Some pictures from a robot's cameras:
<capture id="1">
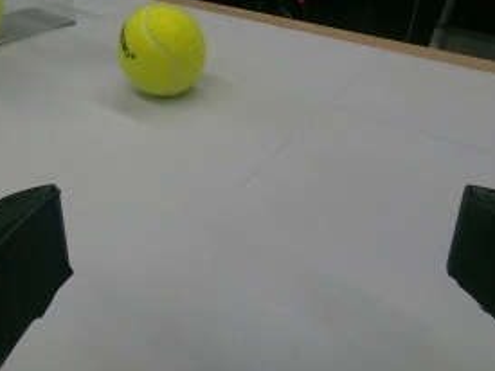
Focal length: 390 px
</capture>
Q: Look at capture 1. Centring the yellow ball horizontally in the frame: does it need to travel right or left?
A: right
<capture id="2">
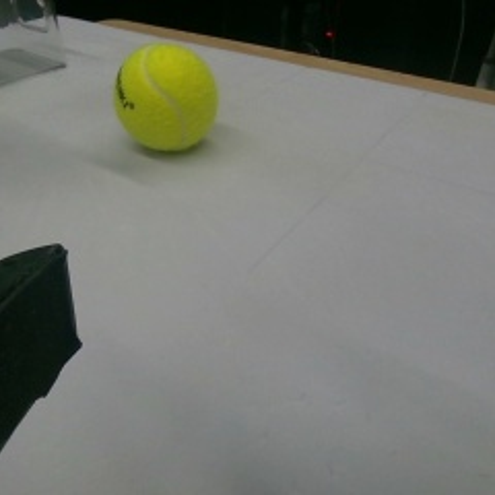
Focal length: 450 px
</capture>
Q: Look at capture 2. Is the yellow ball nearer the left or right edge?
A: left
